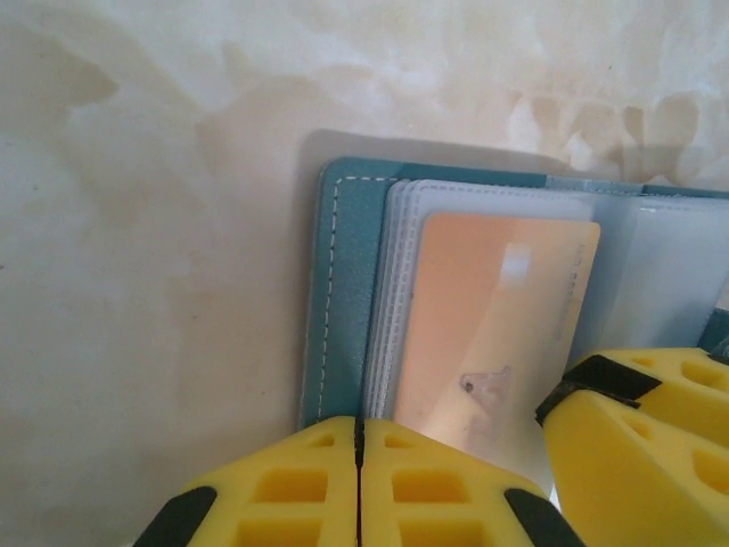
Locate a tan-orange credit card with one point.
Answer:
(490, 320)

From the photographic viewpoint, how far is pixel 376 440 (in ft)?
0.260

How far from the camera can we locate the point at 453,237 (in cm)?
8.8

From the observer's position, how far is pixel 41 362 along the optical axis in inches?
2.64

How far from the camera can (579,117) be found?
4.38 inches

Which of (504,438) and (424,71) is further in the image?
(504,438)

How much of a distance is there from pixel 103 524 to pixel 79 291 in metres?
0.043

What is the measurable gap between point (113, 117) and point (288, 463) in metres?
0.058

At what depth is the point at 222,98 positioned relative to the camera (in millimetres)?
70

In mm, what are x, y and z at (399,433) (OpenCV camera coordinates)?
(8, 29, 82)

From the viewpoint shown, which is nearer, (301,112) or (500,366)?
(301,112)

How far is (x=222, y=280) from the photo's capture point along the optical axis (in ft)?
0.254

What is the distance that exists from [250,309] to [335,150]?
0.107 ft

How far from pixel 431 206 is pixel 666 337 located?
107 mm

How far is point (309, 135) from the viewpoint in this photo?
78 mm

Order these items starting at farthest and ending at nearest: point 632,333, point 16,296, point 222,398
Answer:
point 632,333 → point 222,398 → point 16,296

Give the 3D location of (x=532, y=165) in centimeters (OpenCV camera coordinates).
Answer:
(4.2, -2.7, 10.8)

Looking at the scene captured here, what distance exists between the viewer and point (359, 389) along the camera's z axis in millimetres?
93
